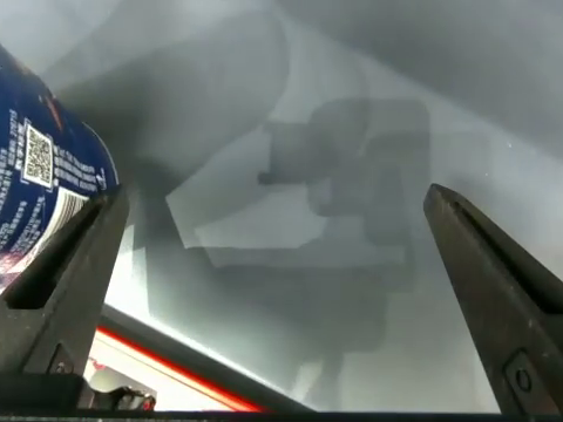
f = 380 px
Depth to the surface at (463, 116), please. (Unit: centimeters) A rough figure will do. Depth: 17 centimeters.
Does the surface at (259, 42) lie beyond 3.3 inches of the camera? Yes.
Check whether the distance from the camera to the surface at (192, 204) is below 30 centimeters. Yes.
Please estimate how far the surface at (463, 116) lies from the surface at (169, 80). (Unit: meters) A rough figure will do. ~0.12 meters
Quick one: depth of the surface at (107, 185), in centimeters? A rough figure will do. 12 centimeters from the camera.
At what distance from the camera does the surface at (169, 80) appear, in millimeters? Roughly 147 millimeters.
